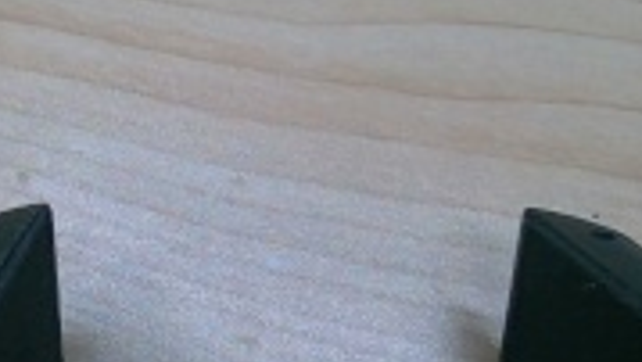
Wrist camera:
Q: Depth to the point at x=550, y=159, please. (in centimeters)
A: roughly 13.1 centimeters
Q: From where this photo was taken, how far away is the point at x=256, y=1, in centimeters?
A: roughly 14.2 centimeters
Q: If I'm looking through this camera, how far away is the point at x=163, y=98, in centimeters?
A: roughly 12.8 centimeters
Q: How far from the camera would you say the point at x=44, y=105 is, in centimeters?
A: roughly 12.4 centimeters
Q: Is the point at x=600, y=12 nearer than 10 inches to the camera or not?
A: yep
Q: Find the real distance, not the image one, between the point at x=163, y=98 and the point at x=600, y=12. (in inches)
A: roughly 3.2 inches
